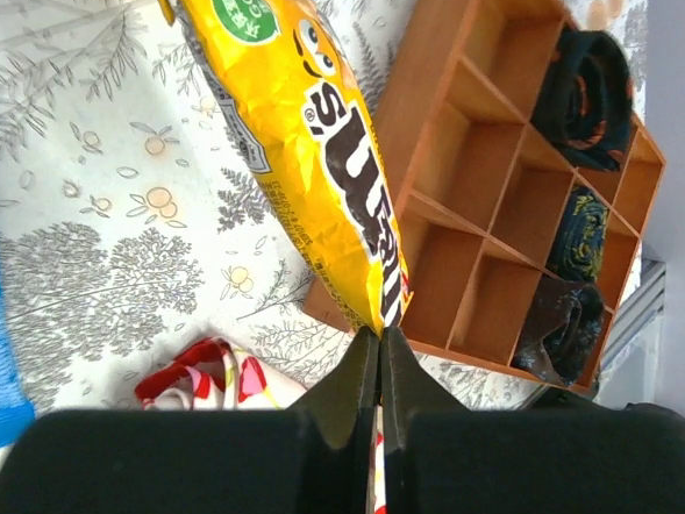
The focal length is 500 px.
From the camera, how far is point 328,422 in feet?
0.248

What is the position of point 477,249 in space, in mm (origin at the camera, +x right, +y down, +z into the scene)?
(92, -5, 333)

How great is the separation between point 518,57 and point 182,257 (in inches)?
10.72

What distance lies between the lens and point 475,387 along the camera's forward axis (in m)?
0.446

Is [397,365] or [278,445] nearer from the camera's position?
[278,445]

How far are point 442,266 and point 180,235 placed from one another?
0.178 metres

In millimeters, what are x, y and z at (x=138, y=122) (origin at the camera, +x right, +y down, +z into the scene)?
(-92, -61, 238)

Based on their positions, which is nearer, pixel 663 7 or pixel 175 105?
pixel 175 105

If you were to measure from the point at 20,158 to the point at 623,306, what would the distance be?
654 millimetres

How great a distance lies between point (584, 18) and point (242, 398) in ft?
1.430

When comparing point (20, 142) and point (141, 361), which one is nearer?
point (20, 142)

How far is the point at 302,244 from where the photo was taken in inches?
4.71

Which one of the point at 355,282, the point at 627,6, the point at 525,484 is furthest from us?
the point at 627,6

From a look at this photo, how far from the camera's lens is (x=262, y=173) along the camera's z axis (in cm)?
11.2

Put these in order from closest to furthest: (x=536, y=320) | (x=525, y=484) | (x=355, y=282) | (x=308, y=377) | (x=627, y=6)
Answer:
1. (x=525, y=484)
2. (x=355, y=282)
3. (x=308, y=377)
4. (x=536, y=320)
5. (x=627, y=6)

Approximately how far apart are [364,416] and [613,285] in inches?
19.46

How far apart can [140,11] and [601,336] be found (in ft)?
1.511

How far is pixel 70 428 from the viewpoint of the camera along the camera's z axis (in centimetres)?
3.4

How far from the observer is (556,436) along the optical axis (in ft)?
0.102

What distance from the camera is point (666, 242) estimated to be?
0.670m

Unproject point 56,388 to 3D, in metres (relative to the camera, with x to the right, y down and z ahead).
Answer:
(-0.130, 0.061, 0.239)

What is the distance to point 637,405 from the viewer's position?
716mm

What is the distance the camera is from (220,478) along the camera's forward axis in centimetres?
3.1
